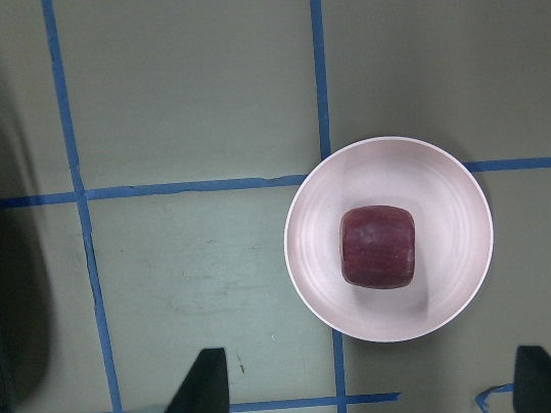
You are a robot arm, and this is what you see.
> If you cut the photo in half but wanted to keep the dark-red apple, which half would you keep, right or left?
Right
> To drag the dark-red apple away from the centre of the photo, which way should it be pulled, left or right?
Right
> With col = int(2 * x / width), which index would the wide pale-pink plate at [455, 246] get, column 0 or column 1?
Column 1
